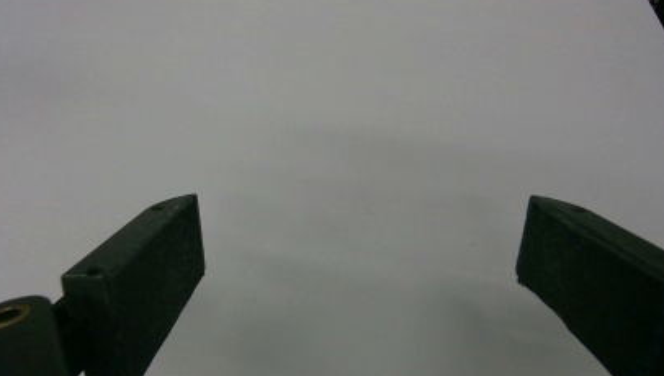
**Question:** Give me the direct distance from point (x=368, y=170) to point (x=273, y=355). Measure in cm. A rough figure will do. Don't use digits.
**Answer:** eight centimetres

**Question:** i need the depth for point (x=493, y=97)
Measure in cm. A rough figure will do. Don't use digits.
**Answer:** seventeen centimetres

**Question:** Say the depth of point (x=273, y=355). Measure in cm. A rough figure will do. Don't use digits.
**Answer:** eleven centimetres

**Question:** From where this photo was taken, how far away is point (x=368, y=170) (cm)? A rough figure will do. Don't use digits.
**Answer:** fifteen centimetres

**Question:** What's the camera's distance to point (x=318, y=262) (cm)? A rough figure will do. Don't use digits.
**Answer:** twelve centimetres

